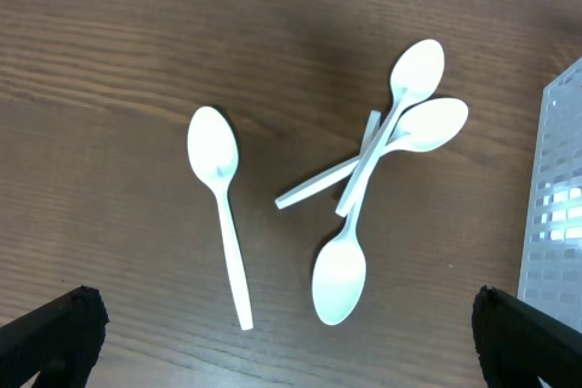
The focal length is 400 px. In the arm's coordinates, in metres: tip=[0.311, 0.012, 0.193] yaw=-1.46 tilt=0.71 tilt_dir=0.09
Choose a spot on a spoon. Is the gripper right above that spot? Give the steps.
Spoon: pixel (212, 149)
Going straight down, the gripper lands at: (275, 285)
Gap right in the picture ≈ -0.049 m
Gap up in the picture ≈ 0.100 m
Picture right, in the arm's axes = (cos(yaw), sin(yaw)) = (cos(-1.46), sin(-1.46)) = (0.111, -0.994)
Picture up, in the arm's axes = (-sin(yaw), cos(yaw)) = (0.994, 0.111)
Move = gap right × picture right + gap up × picture up = -0.049 × (0.111, -0.994) + 0.100 × (0.994, 0.111) = (0.094, 0.060) m
New position = tip + move = (0.311, 0.012) + (0.094, 0.060) = (0.405, 0.072) m
Length of the move = √(0.094² + 0.060²) = 0.112 m
Lined up (within 0.02 m)? 0.112 ≥ 0.02, so no
